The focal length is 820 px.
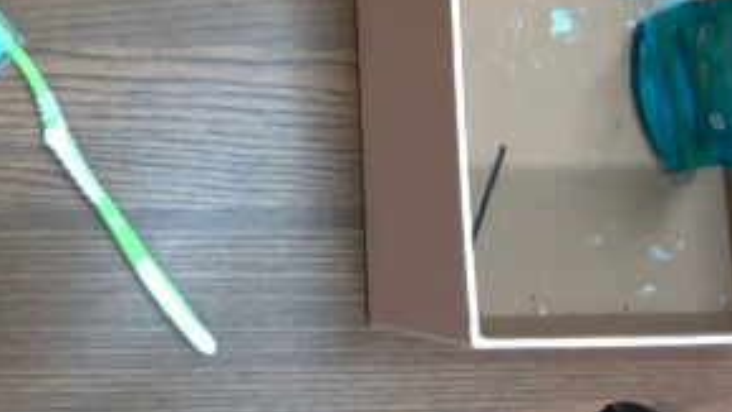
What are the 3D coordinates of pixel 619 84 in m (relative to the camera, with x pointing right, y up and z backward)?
(0.119, 0.060, -0.426)

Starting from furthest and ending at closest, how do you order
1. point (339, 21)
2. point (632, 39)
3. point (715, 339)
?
point (632, 39) → point (339, 21) → point (715, 339)

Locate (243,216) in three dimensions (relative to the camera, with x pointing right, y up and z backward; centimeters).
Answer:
(-5.5, -0.5, -36.1)

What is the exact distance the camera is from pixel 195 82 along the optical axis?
0.358 meters

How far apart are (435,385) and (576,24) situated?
0.186 m

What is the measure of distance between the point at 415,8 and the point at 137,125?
12.8 cm

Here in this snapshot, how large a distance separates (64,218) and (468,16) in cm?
21.1

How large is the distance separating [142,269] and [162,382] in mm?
49

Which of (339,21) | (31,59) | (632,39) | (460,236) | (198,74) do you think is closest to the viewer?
(460,236)

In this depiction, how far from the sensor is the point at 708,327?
342mm

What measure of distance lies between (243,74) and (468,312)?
6.00 inches

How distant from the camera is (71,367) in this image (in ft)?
1.090

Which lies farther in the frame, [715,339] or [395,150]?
[395,150]

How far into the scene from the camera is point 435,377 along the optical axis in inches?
15.16

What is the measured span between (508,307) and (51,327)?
0.672ft

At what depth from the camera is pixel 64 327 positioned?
0.332 metres

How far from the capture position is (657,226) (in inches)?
16.78

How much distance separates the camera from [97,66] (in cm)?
34.4

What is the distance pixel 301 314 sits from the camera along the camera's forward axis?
1.202 feet

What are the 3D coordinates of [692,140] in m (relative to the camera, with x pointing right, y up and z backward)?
(0.143, 0.031, -0.404)

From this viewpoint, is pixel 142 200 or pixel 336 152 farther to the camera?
pixel 336 152

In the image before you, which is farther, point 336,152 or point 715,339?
point 336,152

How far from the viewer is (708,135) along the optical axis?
0.396 metres
